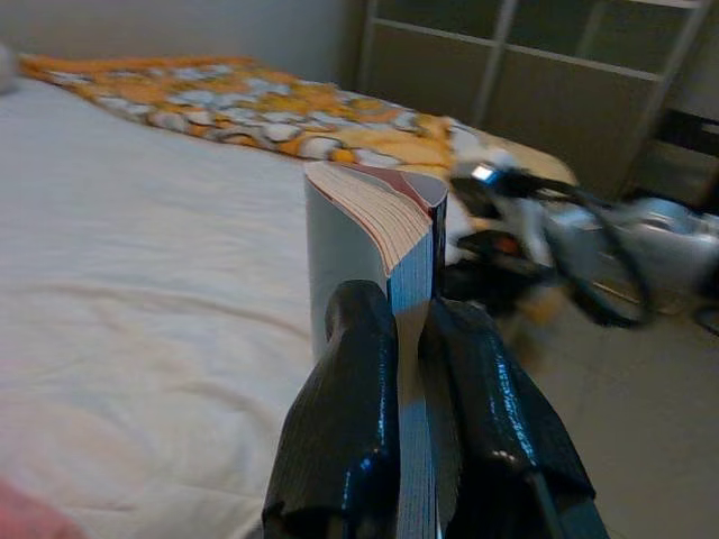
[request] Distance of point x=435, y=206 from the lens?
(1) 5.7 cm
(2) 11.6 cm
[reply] 2
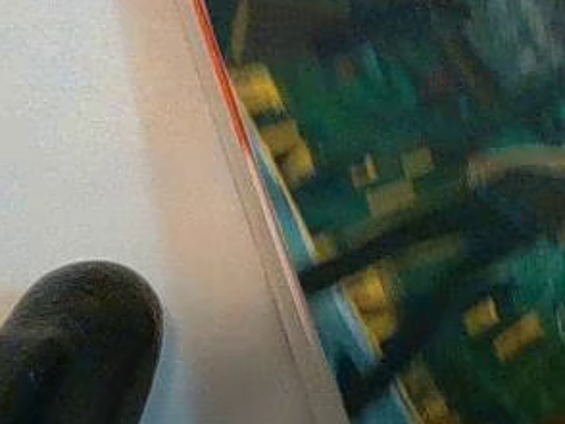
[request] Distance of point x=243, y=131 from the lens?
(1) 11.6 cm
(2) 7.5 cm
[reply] 1
